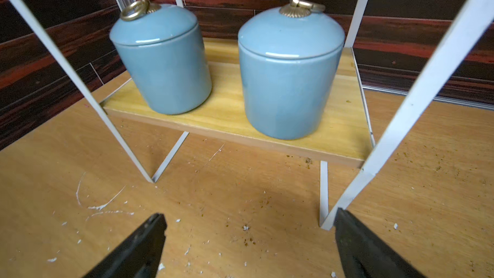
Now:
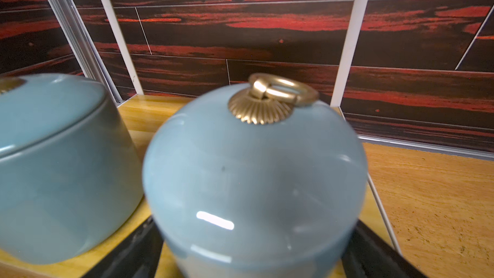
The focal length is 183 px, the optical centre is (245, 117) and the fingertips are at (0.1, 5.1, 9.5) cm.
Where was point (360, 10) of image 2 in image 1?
out of view
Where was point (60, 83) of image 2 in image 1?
[177, 9]
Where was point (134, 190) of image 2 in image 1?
[205, 86]
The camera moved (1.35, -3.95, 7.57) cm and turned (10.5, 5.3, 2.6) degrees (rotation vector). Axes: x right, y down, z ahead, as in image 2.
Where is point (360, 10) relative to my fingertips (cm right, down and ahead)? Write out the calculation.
Match in image 1: out of view, so can't triangulate
Estimated depth ≈ 17.5 cm
Right of the camera ≈ 11.0 cm
Down from the camera ≈ -9.6 cm
From the fingertips = (right, down, depth) − fingertips = (11.0, -9.6, 17.5) − (0.1, 5.1, 9.5) = (10.9, -14.7, 8.0) cm
If I closed now, would that point be between the fingertips? no
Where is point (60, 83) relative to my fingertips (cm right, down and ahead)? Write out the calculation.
Match in image 1: (177, 9)
Lens distortion: small
Corrected for the turn = (177, 9) rotated by (-10.5, -5.3, -2.6) degrees = (160, 50)
Disparity in x = 160 − 60 = 100 px
Pixels from centre = 160 − 245 = -85 px
Depth = (focal length × move right − pixels from centre × move ahead) ÷ disparity = (183 × 1.35 − (-85) × 7.57) ÷ 100 = (247.05 − (-643.45)) ÷ 100 = 890.5 ÷ 100 = 8.9 cm
Right of the camera = (x − centre x) × depth ÷ focal length = (60 − 245) × 8.9 ÷ 183 = -9.0 cm
Down from the camera = (y − centre y) × depth ÷ focal length = (83 − 117) × 8.9 ÷ 183 = -1.7 cm
From the fingertips = (right, down, depth) − fingertips = (-9.0, -1.7, 8.9) − (0.1, 5.1, 9.5) = (-9.1, -6.8, -0.6) cm
If I closed now, would that point be between the fingertips? no
